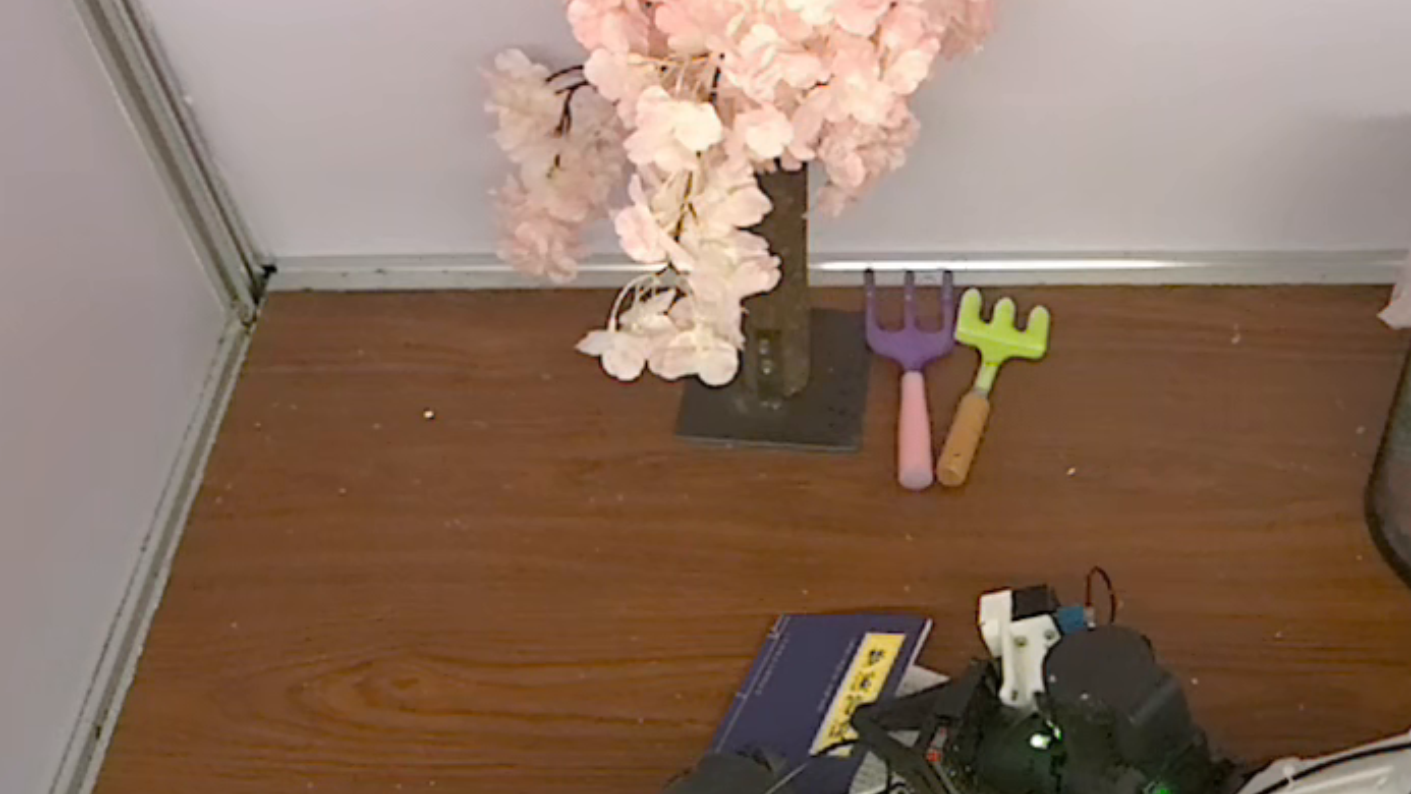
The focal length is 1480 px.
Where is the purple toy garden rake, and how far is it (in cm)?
(911, 345), 118.7 cm
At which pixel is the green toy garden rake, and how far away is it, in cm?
(992, 343), 118.7 cm
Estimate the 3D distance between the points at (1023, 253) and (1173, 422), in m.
0.24
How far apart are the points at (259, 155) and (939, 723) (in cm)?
76.5
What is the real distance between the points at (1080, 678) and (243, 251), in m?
0.85
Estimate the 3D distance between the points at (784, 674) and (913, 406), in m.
0.25
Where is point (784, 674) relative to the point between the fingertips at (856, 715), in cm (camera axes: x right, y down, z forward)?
-4.7, -1.1, 7.5
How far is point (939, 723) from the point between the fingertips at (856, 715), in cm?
10.2
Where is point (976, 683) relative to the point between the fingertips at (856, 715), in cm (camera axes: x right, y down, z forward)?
6.8, -3.4, -7.5
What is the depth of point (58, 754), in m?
1.02
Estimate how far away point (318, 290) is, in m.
1.27
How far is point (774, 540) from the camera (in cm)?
108.1
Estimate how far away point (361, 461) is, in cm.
113.9
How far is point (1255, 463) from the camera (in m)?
1.11
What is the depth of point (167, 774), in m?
0.97
